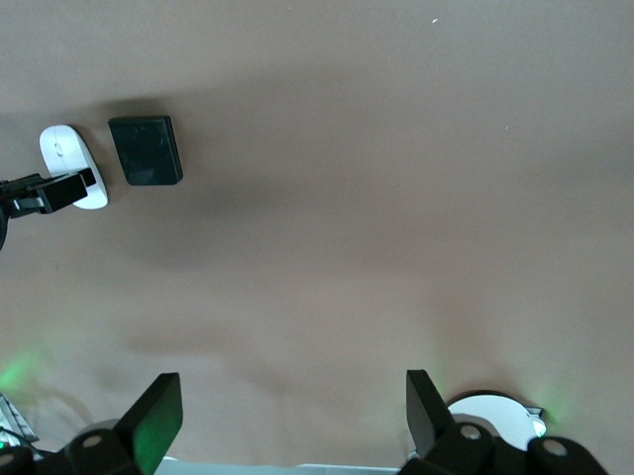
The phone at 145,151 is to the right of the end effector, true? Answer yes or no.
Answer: No.
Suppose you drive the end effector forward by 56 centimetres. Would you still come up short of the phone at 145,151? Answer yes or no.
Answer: No.
